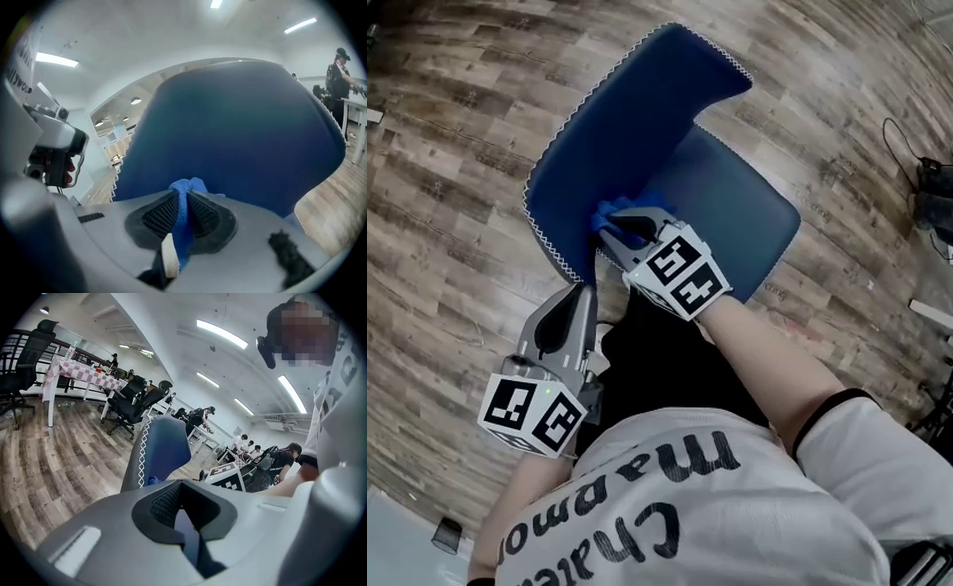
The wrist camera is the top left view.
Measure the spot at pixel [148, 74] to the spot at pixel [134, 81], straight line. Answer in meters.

0.449 m

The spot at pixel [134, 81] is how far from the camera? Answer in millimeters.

1854 mm

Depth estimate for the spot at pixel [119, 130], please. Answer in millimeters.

1608 mm

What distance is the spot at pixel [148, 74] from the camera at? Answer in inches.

71.9 in

